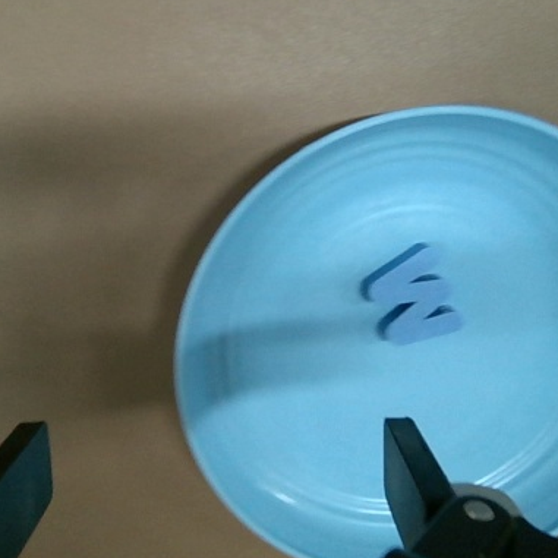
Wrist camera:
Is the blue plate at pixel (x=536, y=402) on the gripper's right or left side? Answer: right
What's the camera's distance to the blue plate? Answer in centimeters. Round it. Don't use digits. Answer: twenty-four centimetres
